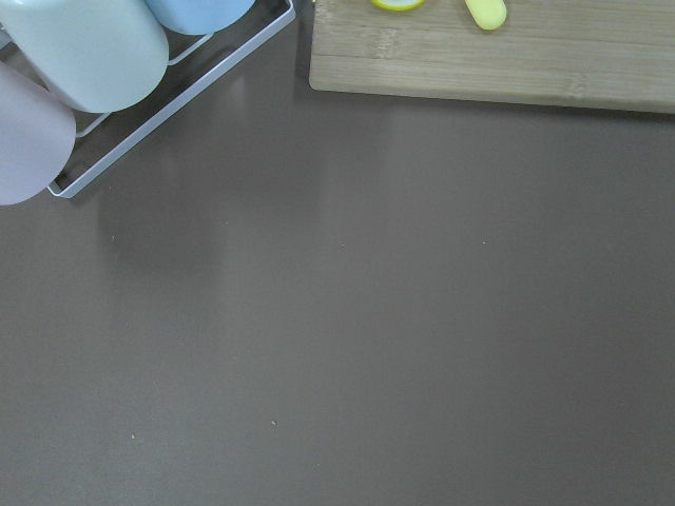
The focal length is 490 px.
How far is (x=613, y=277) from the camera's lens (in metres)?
0.352

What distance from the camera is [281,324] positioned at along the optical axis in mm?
369

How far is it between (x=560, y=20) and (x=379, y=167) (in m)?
0.160

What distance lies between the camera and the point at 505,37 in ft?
1.121

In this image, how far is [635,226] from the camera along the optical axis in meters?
0.351

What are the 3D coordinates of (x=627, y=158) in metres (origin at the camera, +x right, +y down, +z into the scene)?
(0.207, -0.070, 0.351)

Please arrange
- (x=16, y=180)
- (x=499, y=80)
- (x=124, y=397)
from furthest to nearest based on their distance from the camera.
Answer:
1. (x=124, y=397)
2. (x=499, y=80)
3. (x=16, y=180)

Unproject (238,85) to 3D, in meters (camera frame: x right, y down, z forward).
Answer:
(-0.075, -0.128, 0.369)

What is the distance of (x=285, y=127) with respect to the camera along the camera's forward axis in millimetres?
367

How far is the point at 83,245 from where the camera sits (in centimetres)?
37.8

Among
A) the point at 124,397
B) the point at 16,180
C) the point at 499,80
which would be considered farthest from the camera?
the point at 124,397

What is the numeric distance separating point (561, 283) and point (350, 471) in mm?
208

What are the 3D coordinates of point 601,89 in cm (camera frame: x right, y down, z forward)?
(18.2, -11.5, 33.8)

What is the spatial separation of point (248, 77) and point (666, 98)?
296mm

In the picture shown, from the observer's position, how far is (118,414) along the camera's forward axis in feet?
1.239

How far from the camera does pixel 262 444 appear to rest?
370mm

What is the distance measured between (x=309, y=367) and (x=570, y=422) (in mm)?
194

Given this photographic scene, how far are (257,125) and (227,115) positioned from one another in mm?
25

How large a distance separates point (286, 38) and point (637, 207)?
0.931ft

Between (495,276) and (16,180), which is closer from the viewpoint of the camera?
(16,180)

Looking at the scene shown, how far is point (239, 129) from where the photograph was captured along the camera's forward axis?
36.9 cm
